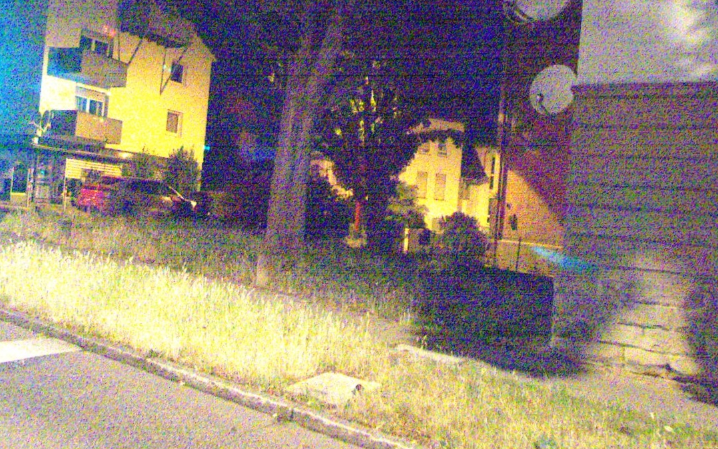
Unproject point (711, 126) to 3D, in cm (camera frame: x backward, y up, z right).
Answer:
(-678, 95, 356)

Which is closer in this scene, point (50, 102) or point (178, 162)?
point (50, 102)

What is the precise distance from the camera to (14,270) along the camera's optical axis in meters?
7.06

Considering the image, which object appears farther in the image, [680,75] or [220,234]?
[220,234]

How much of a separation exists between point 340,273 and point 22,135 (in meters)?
23.7

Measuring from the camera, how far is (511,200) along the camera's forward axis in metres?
22.2

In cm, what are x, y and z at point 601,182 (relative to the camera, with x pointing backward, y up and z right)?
(-728, 45, 264)

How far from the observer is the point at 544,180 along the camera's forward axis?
68.4ft

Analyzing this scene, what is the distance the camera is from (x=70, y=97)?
2974 cm

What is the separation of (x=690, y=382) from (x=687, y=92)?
2840 mm

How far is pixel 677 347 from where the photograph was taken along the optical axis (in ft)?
22.4

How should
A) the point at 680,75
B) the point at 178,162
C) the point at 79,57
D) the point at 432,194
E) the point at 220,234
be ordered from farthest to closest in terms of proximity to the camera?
the point at 432,194 > the point at 178,162 > the point at 79,57 > the point at 220,234 > the point at 680,75

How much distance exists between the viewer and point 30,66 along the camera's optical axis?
28.9 metres

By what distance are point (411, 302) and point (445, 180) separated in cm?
3344

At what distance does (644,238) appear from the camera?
23.2ft

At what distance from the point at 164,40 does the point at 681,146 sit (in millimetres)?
30391

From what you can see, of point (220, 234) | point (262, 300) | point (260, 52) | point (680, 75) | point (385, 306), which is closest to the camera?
point (680, 75)

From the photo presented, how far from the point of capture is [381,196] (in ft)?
75.7

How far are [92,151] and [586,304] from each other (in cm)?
3299

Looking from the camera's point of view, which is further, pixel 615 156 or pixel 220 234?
pixel 220 234

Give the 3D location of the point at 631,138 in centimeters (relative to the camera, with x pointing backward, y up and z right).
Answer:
(-713, 89, 291)

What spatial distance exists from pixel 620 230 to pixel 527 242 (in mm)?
14403

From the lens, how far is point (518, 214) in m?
21.9
